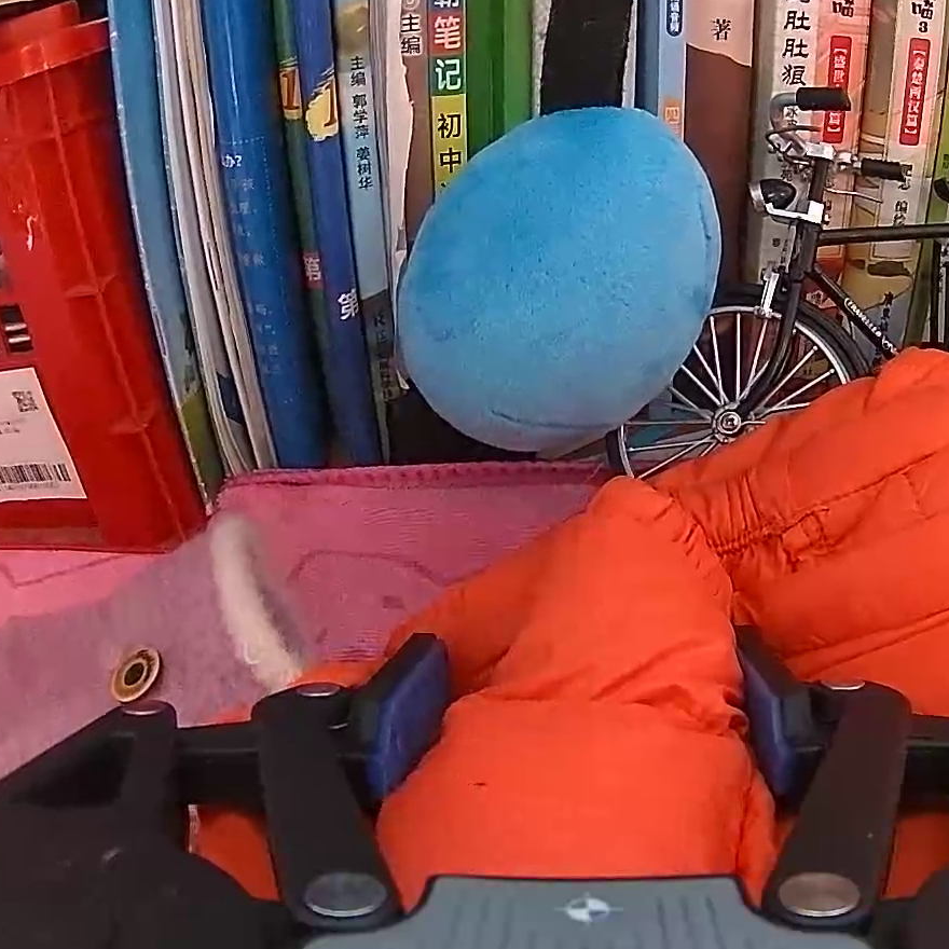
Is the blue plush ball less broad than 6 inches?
Yep
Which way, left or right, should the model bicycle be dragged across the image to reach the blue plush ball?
Left
